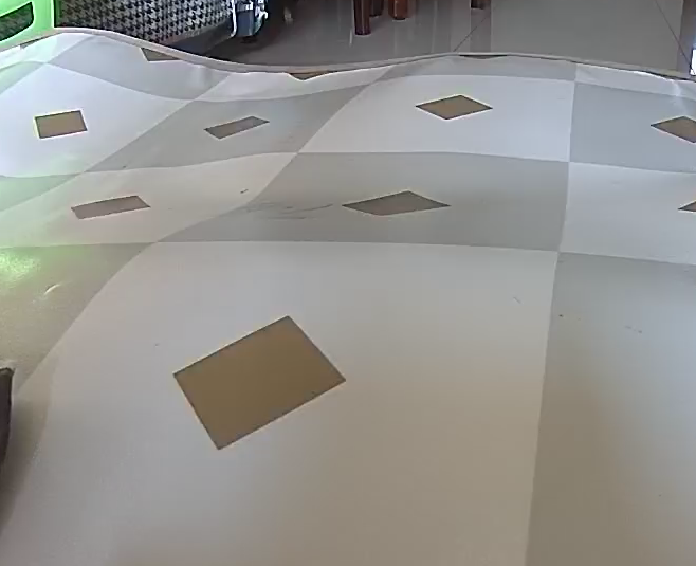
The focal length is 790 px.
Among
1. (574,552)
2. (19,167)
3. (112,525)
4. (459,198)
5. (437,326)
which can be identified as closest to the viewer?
(574,552)

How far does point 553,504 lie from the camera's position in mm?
174

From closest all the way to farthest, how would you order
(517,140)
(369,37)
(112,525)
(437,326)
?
1. (112,525)
2. (437,326)
3. (517,140)
4. (369,37)

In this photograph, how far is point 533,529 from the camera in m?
0.168

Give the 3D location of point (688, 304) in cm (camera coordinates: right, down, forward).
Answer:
(11.1, 0.5, 24.3)

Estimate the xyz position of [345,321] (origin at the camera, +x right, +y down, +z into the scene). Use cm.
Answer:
(-0.1, 1.2, 25.5)

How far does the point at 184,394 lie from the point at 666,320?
15.1 cm

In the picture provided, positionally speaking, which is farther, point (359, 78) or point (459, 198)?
point (359, 78)

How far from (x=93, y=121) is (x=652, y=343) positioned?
22.41 inches

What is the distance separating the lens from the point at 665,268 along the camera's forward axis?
271 mm

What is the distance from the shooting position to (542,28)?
2.350 metres

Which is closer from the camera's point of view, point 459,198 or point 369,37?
point 459,198

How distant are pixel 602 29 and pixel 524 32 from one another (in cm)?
29.3

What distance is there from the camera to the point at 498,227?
346 mm

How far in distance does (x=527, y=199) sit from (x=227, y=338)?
202mm

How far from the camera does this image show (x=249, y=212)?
406mm

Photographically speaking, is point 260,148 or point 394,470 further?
point 260,148

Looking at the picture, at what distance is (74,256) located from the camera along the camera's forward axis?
33.4 cm

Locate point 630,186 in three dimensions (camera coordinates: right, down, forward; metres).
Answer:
(0.153, -0.056, 0.413)

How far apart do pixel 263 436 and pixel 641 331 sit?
118 millimetres

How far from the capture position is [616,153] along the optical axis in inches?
18.62

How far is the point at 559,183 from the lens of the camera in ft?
1.392

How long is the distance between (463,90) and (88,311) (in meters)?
0.394
